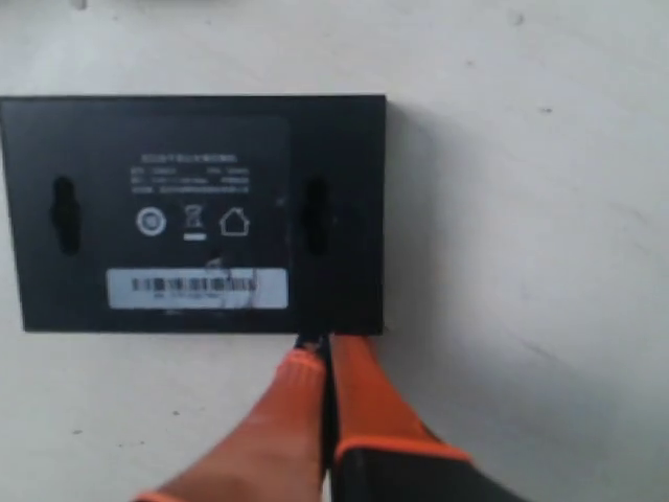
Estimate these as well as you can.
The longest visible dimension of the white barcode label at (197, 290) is 4.0 cm.
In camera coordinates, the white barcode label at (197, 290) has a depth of 11.4 cm.
